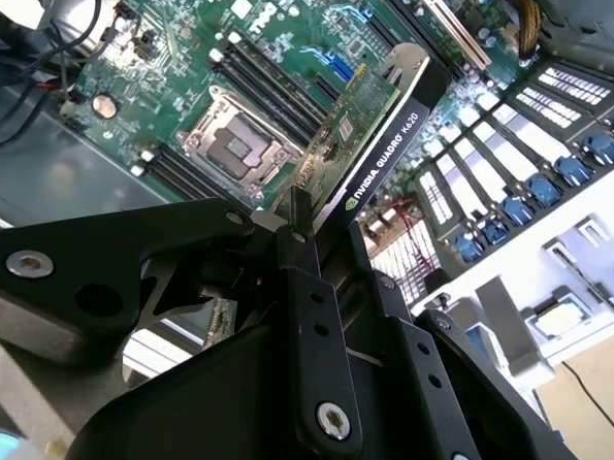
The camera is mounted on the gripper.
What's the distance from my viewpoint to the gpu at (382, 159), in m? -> 0.122 m.
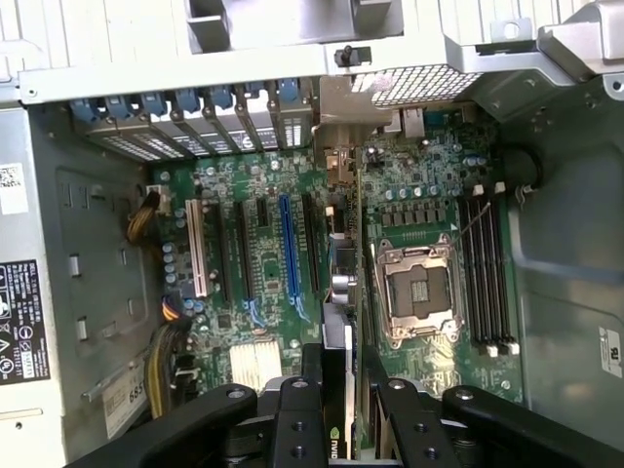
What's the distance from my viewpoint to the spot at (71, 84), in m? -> 0.197 m.
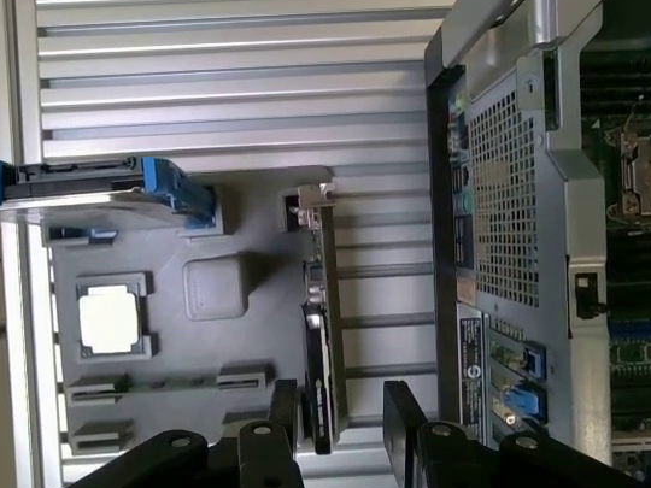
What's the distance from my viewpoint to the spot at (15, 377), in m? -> 0.358 m.
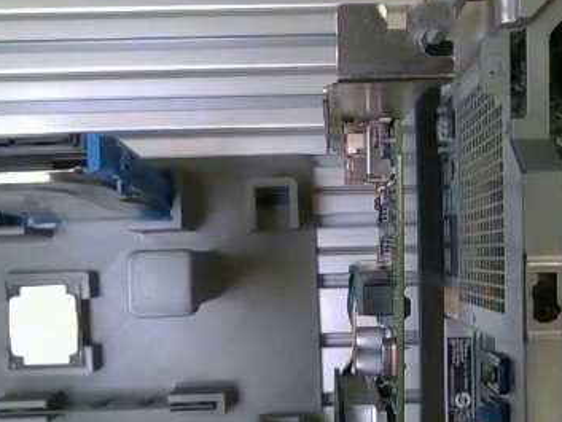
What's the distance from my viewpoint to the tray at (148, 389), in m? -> 0.406 m.
